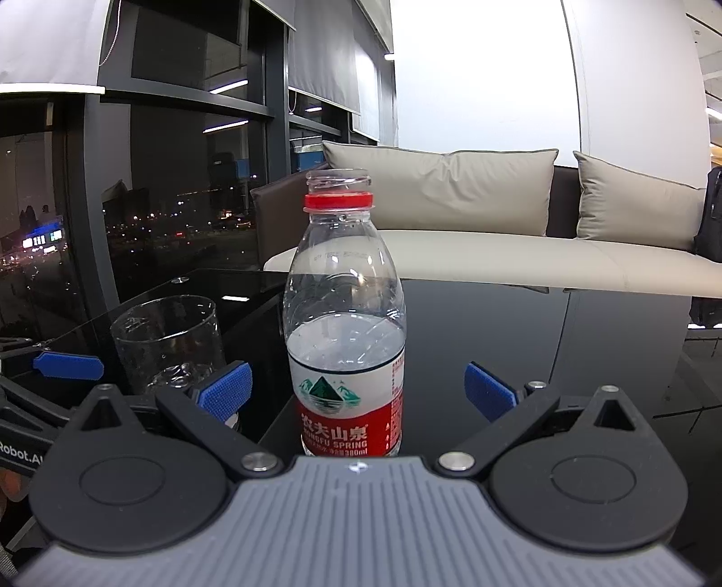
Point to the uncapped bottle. (x=345, y=316)
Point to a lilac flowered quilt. not in view
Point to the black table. (x=519, y=325)
